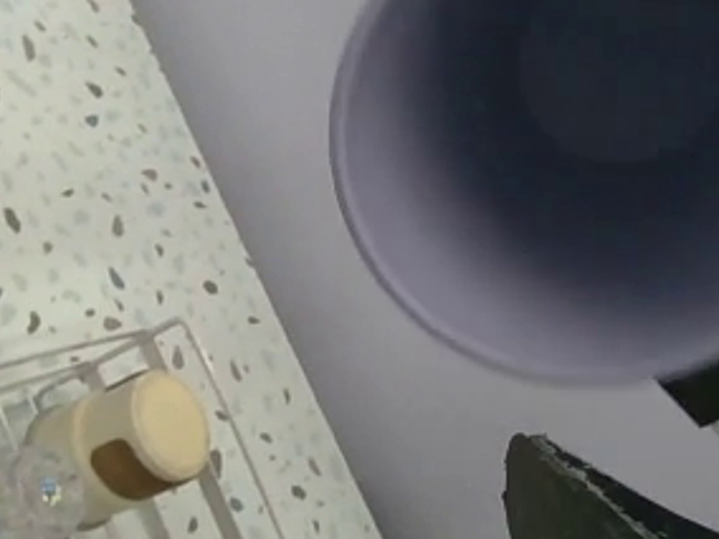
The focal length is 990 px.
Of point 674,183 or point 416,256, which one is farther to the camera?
point 674,183

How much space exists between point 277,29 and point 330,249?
224 millimetres

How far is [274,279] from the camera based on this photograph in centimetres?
100.3

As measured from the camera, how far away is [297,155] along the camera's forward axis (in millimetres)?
982

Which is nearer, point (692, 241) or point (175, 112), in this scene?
point (692, 241)

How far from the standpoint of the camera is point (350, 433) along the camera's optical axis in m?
0.989

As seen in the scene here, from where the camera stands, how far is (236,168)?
1006 mm

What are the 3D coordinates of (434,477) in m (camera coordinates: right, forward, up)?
(0.071, 0.962, -0.201)

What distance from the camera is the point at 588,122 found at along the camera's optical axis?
0.240 meters

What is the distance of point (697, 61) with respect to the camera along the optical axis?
0.751ft

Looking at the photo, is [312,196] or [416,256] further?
[312,196]

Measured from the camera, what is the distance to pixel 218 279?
2.951ft

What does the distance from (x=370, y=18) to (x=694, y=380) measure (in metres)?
0.299

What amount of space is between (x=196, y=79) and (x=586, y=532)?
95.1cm

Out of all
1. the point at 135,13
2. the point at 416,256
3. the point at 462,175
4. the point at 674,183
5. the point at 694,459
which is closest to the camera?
the point at 416,256

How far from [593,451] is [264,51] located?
0.494m

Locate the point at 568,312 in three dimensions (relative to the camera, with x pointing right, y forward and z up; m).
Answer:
(0.037, 0.180, -0.008)

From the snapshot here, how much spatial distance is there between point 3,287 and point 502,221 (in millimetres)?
534

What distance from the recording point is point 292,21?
0.972 meters

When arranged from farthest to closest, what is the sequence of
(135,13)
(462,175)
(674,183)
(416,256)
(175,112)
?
(135,13) > (175,112) > (674,183) > (462,175) > (416,256)

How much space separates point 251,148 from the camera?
0.999 metres

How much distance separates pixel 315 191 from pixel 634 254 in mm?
789

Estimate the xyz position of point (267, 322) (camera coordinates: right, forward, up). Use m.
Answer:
(-0.089, 0.936, -0.051)
